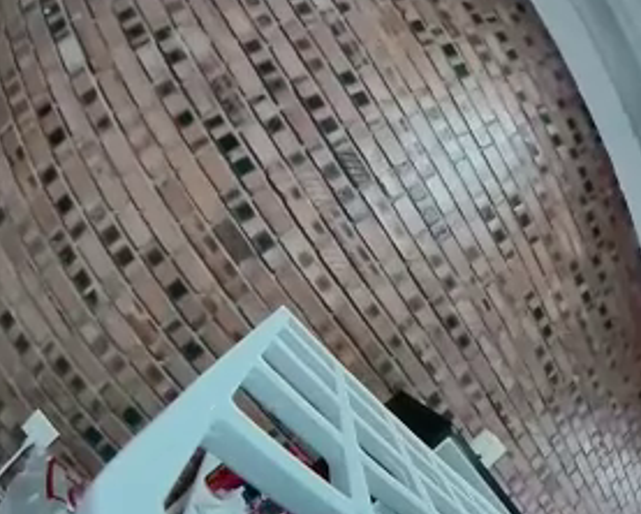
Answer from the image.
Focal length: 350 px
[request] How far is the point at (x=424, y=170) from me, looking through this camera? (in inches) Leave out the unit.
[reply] 39.6
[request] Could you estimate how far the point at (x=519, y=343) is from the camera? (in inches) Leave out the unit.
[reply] 38.9
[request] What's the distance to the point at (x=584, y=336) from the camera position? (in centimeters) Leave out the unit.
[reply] 102.7
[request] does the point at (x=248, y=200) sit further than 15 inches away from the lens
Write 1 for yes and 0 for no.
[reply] 1
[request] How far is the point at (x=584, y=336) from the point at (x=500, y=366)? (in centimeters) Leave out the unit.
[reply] 41.3
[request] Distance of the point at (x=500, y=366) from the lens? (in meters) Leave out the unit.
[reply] 0.974
